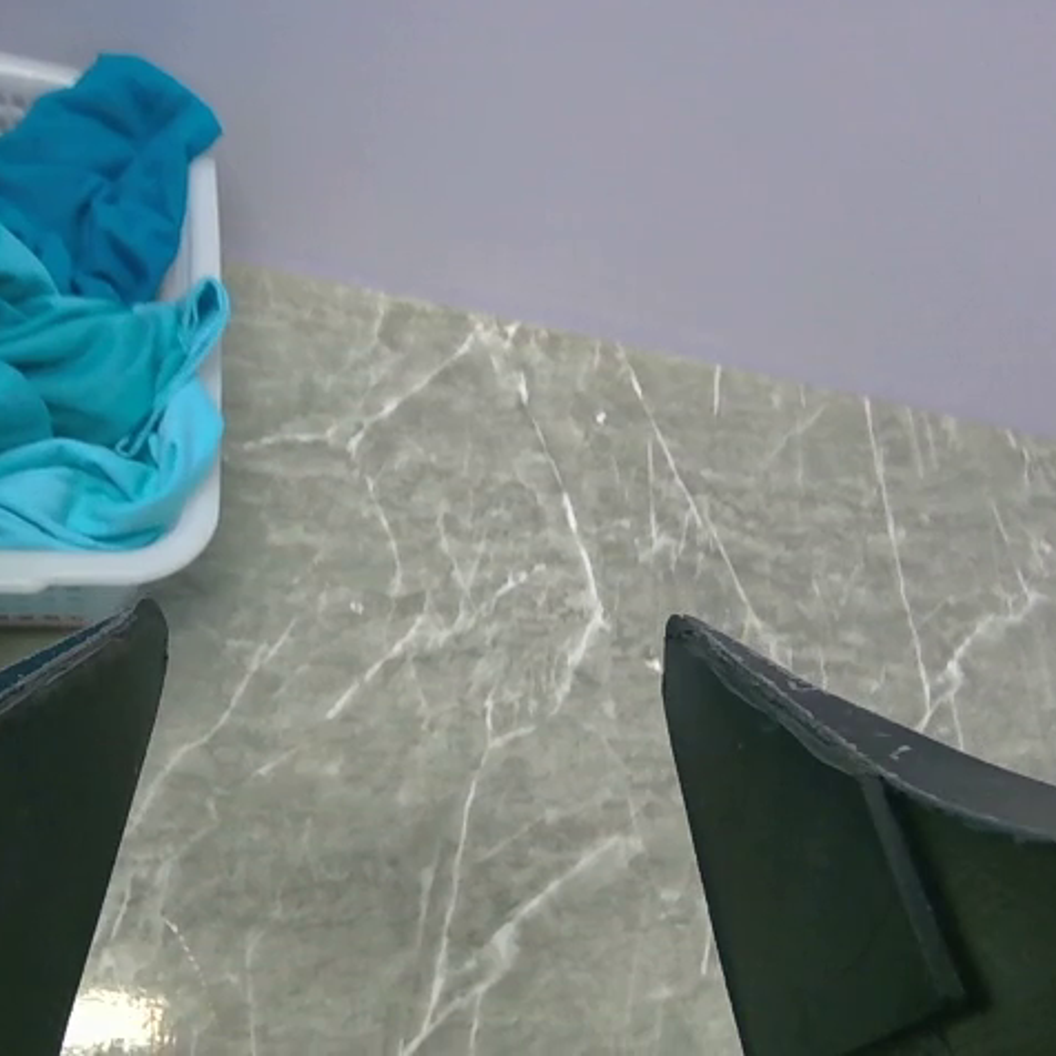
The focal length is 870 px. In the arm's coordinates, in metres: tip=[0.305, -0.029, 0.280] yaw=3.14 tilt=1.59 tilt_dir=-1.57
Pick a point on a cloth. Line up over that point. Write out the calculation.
Cloth: pixel (85, 180)
Where the gripper would land: (227, 991)
Offset right in the image ~ -0.154 m
Offset up in the image ~ 0.365 m
Image right, in the arm's axes = (cos(yaw), sin(yaw)) = (cos(3.14), sin(3.14)) = (-1.000, 0.002)
Image up, in the arm's axes = (-sin(yaw), cos(yaw)) = (-0.002, -1.000)
Move = offset right * image right + offset up * image up = -0.154 * (-1.000, 0.002) + 0.365 * (-0.002, -1.000) = (0.153, -0.365) m
Target = tip + move = (0.305, -0.029) + (0.153, -0.365) = (0.458, -0.394) m
Length of the move = sqrt(0.153**2 + (-0.365)**2) = 0.396 m
Lined up already (within 0.02 m)? 0.396 >= 0.02, so no
